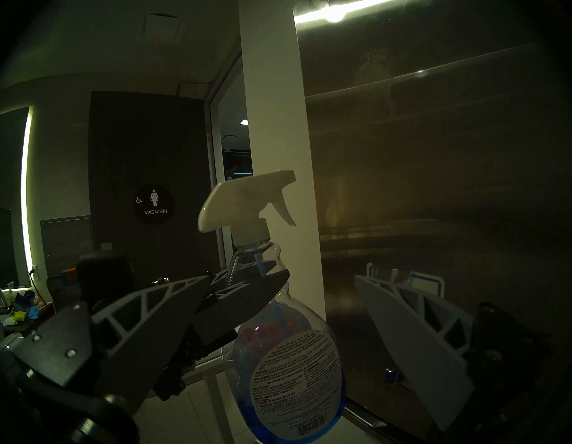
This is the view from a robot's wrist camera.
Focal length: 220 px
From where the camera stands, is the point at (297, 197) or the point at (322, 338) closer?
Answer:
the point at (322, 338)
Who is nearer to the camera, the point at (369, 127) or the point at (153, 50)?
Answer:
the point at (369, 127)
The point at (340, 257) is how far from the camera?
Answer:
approx. 28.4 cm
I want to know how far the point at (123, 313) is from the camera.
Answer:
approx. 6.6 cm
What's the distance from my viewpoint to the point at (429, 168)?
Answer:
approx. 18.0 cm
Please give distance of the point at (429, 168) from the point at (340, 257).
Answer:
approx. 15.1 cm
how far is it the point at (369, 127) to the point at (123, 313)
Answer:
approx. 25.6 cm
